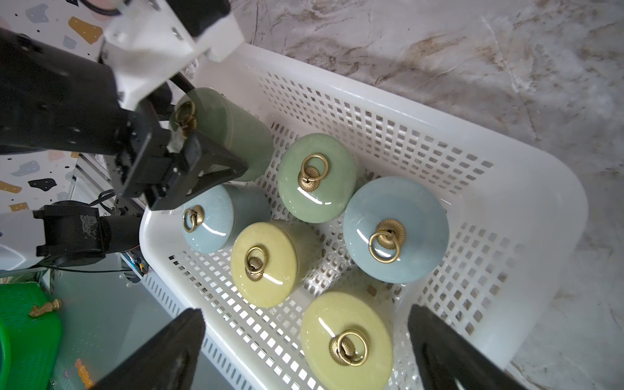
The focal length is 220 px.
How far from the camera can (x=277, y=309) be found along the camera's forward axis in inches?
10.47

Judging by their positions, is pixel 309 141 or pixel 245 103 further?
pixel 245 103

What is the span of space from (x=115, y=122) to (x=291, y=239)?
157 millimetres

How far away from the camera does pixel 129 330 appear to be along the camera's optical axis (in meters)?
0.44

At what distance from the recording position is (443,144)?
0.544 feet

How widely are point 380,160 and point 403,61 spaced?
0.12 metres

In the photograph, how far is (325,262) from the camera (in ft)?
0.94

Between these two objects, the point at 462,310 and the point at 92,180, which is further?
the point at 92,180

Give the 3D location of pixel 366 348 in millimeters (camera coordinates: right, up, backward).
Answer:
(45, -110, -167)

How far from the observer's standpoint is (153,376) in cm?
6.8

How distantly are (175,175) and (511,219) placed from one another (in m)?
0.25

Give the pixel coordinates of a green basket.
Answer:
(24,324)

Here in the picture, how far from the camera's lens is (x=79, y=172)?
21.61 inches

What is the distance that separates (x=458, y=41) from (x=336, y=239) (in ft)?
0.83

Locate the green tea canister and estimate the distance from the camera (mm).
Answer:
[233, 132], 193 mm

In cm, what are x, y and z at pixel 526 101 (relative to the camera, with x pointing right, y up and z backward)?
(22.0, 8.6, -21.8)

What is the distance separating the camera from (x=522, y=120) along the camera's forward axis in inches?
8.61

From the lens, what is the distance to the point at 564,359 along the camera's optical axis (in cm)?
20.0

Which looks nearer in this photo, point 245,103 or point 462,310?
point 462,310
